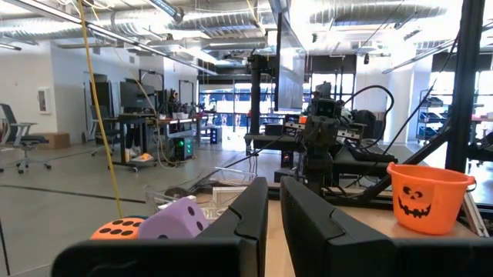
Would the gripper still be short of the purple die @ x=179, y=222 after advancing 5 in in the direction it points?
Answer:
yep
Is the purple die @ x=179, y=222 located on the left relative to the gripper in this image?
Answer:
yep
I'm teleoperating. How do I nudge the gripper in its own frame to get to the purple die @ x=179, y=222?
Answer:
left: 4.3 in, down: 6.9 in and forward: 7.8 in
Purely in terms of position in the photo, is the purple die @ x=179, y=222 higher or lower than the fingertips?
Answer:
lower
